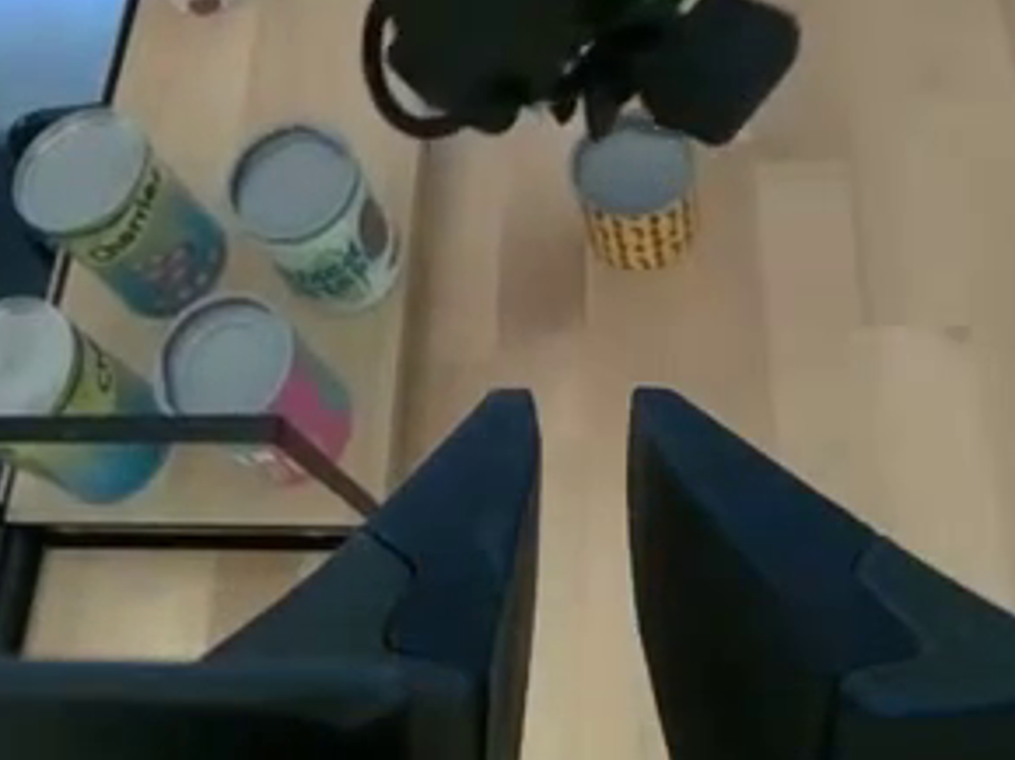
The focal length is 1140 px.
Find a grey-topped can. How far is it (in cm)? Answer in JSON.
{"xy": [306, 208], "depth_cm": 52.1}
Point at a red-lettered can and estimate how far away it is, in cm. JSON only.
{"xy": [236, 365], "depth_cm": 48.8}
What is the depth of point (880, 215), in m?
0.591
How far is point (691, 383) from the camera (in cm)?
56.9
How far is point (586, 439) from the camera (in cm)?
56.7
